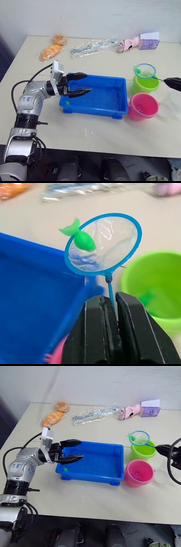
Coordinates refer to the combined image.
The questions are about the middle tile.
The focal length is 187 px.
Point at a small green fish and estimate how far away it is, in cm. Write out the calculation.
Location: (80, 238)
Endpoints: (69, 225), (88, 251)
Apparent size = sqrt((88 - 69)^2 + (251 - 225)^2) = 32 px
Real size ≈ 3.1 cm
Distance from the camera = focal length * real size / apparent size = 187 * 3.1 / 32 = 18.1 cm
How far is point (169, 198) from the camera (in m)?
0.443
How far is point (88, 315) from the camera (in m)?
0.070
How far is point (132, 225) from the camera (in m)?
0.167
